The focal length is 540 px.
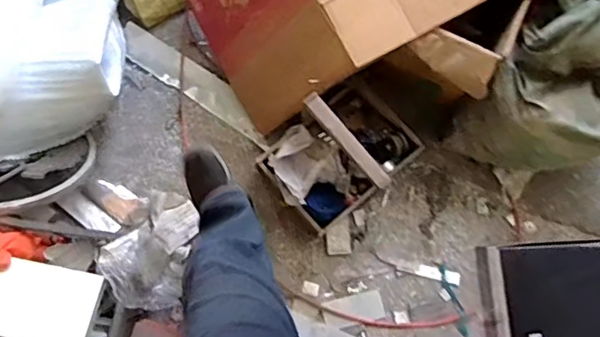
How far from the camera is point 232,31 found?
4.576 feet

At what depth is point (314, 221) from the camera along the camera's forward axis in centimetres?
134.0

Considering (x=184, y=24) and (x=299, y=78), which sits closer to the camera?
(x=299, y=78)

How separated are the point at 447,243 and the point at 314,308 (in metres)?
0.391

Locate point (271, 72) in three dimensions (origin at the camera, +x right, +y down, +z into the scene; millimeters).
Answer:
(-77, -244, 1368)

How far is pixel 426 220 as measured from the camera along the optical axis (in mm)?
1495

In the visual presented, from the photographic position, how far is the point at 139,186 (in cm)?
144.0

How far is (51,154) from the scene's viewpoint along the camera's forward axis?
129.8 centimetres

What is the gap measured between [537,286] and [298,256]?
746 millimetres

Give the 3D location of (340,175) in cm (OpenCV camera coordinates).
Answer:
(9.5, 1.5, 138.8)

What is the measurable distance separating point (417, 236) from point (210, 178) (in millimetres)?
586

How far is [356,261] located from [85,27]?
88.7 centimetres

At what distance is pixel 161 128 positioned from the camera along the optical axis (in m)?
1.478

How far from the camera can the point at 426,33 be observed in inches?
48.98

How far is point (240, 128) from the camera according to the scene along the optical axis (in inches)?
58.35

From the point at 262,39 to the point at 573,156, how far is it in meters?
0.766

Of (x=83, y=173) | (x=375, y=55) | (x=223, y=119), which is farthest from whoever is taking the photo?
(x=223, y=119)

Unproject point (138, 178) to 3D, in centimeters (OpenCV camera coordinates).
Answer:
(-44.3, 2.7, 144.5)

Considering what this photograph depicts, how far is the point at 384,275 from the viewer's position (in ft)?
4.728

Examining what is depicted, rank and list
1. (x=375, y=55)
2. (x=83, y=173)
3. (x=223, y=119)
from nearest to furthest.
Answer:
1. (x=375, y=55)
2. (x=83, y=173)
3. (x=223, y=119)

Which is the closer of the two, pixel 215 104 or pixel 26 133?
pixel 26 133

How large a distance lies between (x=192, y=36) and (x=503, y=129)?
85.1 centimetres

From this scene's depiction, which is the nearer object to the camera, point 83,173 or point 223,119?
point 83,173
